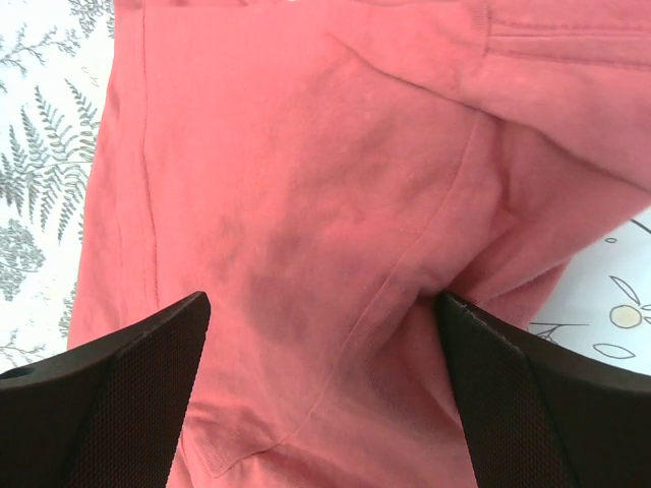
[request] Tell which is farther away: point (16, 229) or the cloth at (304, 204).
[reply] Point (16, 229)
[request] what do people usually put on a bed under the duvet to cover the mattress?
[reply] a fitted sheet
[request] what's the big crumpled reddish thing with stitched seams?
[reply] It's a piece of fabric, possibly a garment.
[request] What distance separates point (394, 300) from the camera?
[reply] 0.144 meters
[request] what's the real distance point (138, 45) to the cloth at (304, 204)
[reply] 0.126 meters
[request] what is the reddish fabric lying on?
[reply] a white surface with plant drawings
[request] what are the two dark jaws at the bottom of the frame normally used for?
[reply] They're gripper fingers, used for grasping and holding objects.
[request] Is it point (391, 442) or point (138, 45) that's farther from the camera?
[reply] Point (138, 45)
